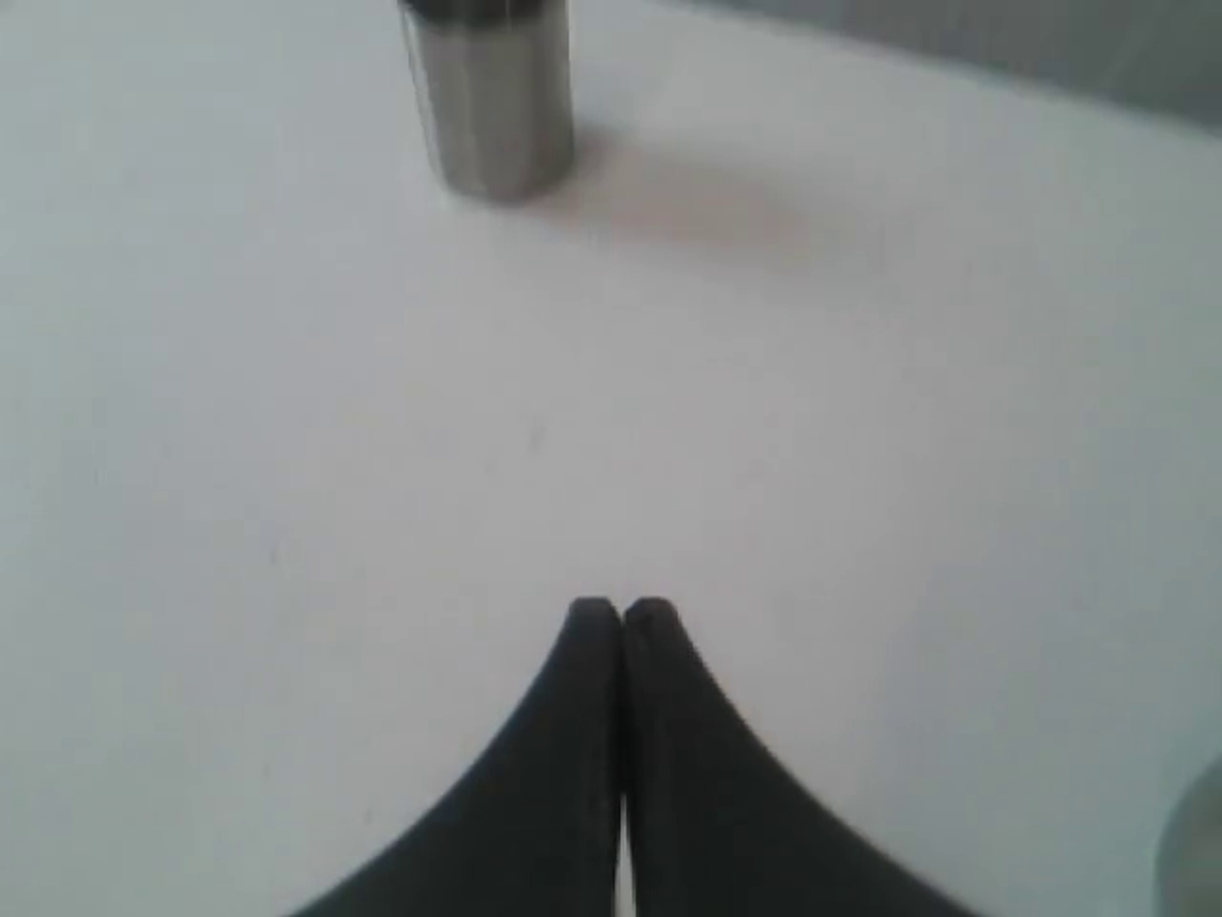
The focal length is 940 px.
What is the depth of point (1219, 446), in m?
0.36
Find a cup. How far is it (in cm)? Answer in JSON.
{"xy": [491, 98], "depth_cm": 39.4}
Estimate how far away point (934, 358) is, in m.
0.39
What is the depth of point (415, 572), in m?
0.33
